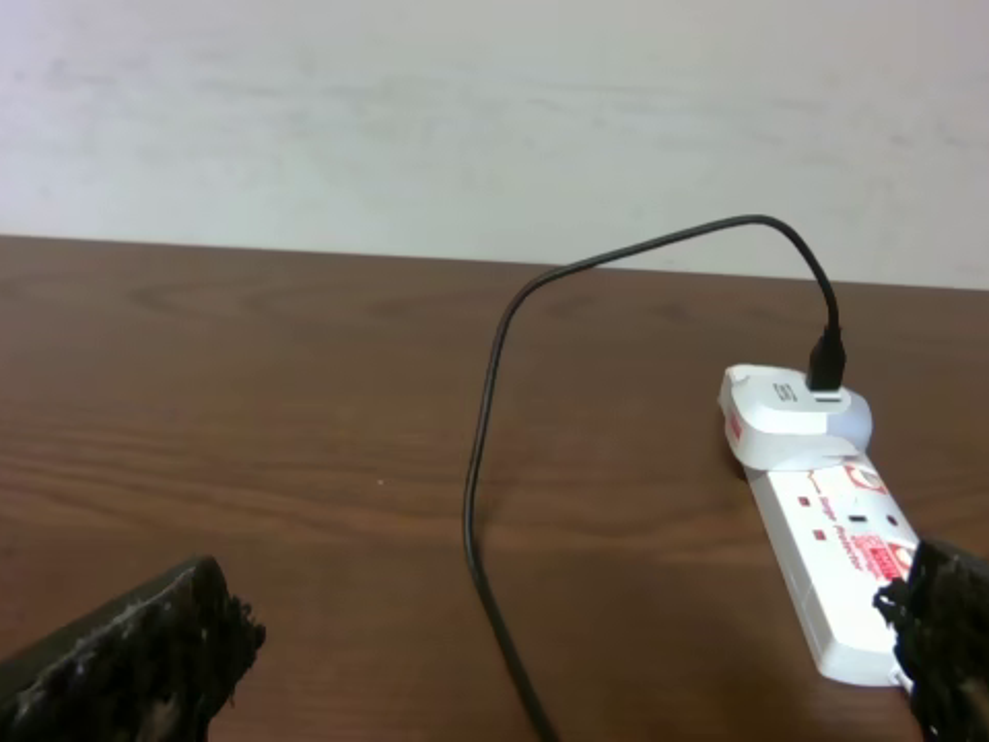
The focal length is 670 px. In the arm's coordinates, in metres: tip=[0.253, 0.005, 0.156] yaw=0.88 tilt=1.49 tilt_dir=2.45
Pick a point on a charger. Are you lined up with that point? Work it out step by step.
Charger: pixel (487, 413)
Spot straight below the gripper: below the picture
Error right in the picture ~ -0.033 m
Error up in the picture ~ 0.240 m
Picture right, in the arm's axes = (cos(yaw), sin(yaw)) = (cos(0.88), sin(0.88)) = (0.637, 0.771)
Picture up, in the arm's axes = (-sin(yaw), cos(yaw)) = (-0.771, 0.637)
Move = error right * picture right + error up * picture up = -0.033 * (0.637, 0.771) + 0.240 * (-0.771, 0.637) = (-0.206, 0.127) m
Goal = tip + move = (0.253, 0.005) + (-0.206, 0.127) = (0.047, 0.132) m
Length of the move = sqrt((-0.206)**2 + 0.127**2) = 0.242 m
Lined up (within 0.02 m)? 0.242 >= 0.02, so no
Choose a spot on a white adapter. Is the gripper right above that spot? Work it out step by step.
White adapter: pixel (790, 402)
Spot straight below the gripper: below the picture
Error right in the picture ~ 0.120 m
Error up in the picture ~ 0.219 m
Picture right, in the arm's axes = (cos(yaw), sin(yaw)) = (cos(0.88), sin(0.88)) = (0.637, 0.771)
Picture up, in the arm's axes = (-sin(yaw), cos(yaw)) = (-0.771, 0.637)
Move = error right * picture right + error up * picture up = 0.120 * (0.637, 0.771) + 0.219 * (-0.771, 0.637) = (-0.092, 0.232) m
Goal = tip + move = (0.253, 0.005) + (-0.092, 0.232) = (0.161, 0.237) m
Length of the move = sqrt((-0.092)**2 + 0.232**2) = 0.250 m
Lined up (within 0.02 m)? 0.250 >= 0.02, so no
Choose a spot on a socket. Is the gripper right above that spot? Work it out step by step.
Socket: pixel (837, 536)
Spot straight below the gripper: below the picture
Error right in the picture ~ 0.132 m
Error up in the picture ~ 0.159 m
Picture right, in the arm's axes = (cos(yaw), sin(yaw)) = (cos(0.88), sin(0.88)) = (0.637, 0.771)
Picture up, in the arm's axes = (-sin(yaw), cos(yaw)) = (-0.771, 0.637)
Move = error right * picture right + error up * picture up = 0.132 * (0.637, 0.771) + 0.159 * (-0.771, 0.637) = (-0.039, 0.203) m
Goal = tip + move = (0.253, 0.005) + (-0.039, 0.203) = (0.214, 0.208) m
Length of the move = sqrt((-0.039)**2 + 0.203**2) = 0.207 m
Lined up (within 0.02 m)? 0.207 >= 0.02, so no
